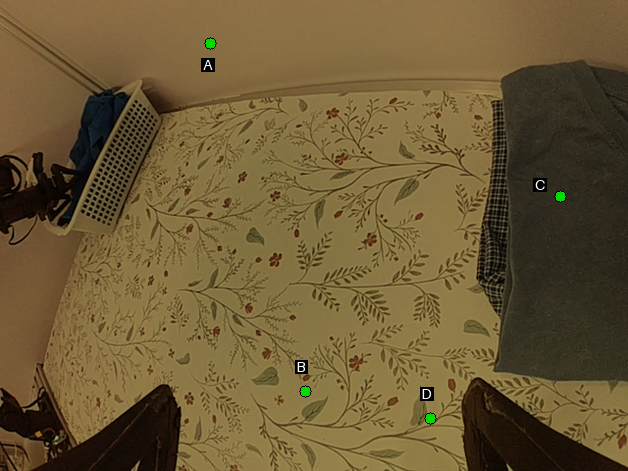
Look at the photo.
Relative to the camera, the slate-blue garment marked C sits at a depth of 18.1 cm.
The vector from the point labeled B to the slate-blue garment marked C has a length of 26.4 cm.
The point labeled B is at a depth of 28.6 cm.
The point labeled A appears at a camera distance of 43.0 cm.
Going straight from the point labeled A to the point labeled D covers 53.7 cm.
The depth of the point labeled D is 22.6 cm.
